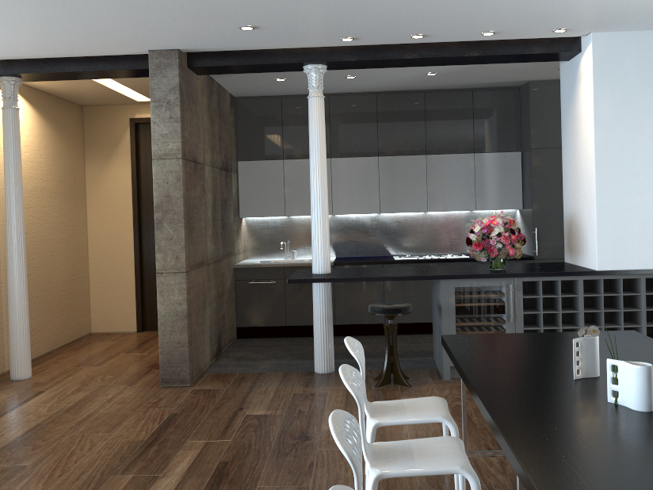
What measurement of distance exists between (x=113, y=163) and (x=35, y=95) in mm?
1550

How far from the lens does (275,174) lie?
887 cm

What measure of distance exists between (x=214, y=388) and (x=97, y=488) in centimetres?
223

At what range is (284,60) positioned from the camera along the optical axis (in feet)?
21.0

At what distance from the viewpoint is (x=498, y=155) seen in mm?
8711

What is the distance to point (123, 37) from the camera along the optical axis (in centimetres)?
572

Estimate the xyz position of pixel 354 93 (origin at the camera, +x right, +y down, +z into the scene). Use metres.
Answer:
(0.36, -1.92, 8.81)

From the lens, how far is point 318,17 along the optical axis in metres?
5.26

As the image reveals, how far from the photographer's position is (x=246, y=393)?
6.02 meters

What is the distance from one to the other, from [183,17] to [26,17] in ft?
3.68

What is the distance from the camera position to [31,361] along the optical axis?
7.66 metres

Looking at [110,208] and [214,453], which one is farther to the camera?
[110,208]

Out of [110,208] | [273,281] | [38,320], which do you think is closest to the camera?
[38,320]

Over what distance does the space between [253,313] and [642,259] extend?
445cm

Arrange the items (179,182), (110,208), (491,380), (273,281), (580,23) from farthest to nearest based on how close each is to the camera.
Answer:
(110,208) > (273,281) > (179,182) > (580,23) > (491,380)

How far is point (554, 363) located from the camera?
354 cm

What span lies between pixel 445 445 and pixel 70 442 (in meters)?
2.88

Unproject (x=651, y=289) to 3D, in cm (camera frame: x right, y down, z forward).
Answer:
(296, 40, 638)

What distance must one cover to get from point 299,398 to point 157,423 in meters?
1.16

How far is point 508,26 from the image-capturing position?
5700mm

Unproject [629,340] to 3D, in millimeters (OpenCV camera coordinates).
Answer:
(1750, 551, 4053)

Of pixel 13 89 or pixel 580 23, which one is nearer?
pixel 580 23

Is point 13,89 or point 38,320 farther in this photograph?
point 38,320
